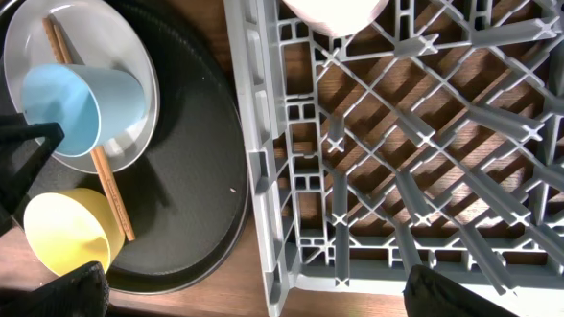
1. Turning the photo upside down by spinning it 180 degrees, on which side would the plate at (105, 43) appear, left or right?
Right
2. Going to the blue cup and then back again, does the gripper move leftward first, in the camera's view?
Yes
